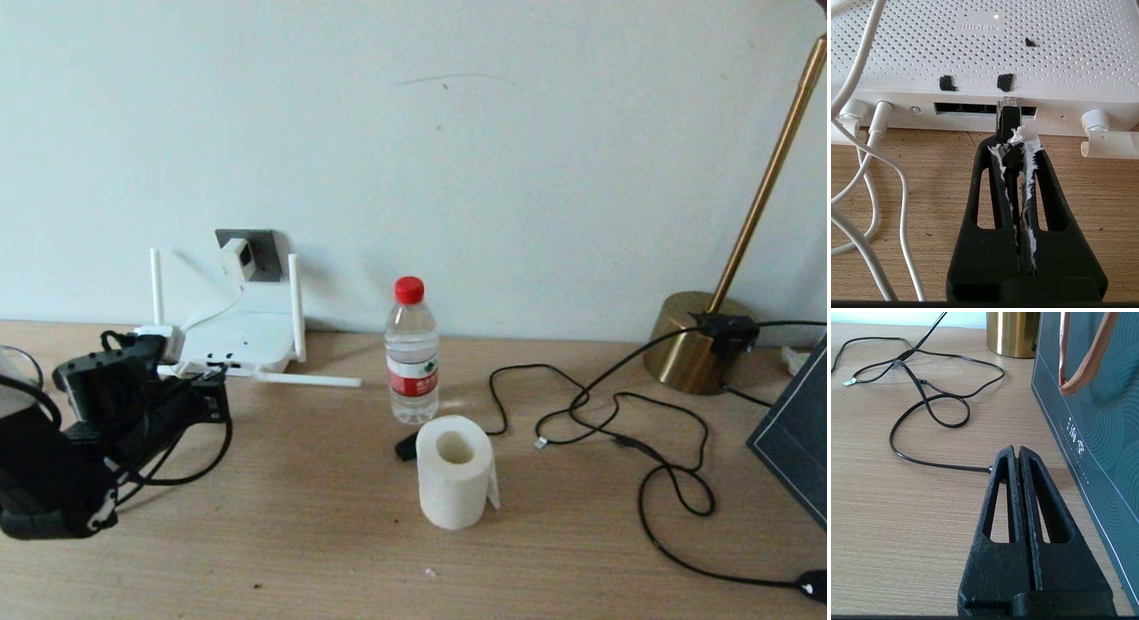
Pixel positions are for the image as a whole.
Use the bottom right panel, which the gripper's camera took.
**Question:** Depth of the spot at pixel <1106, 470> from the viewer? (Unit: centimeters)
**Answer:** Estimated at 23.1 cm.

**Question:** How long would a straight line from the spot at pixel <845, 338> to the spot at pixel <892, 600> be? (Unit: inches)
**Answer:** approx 19.5 in

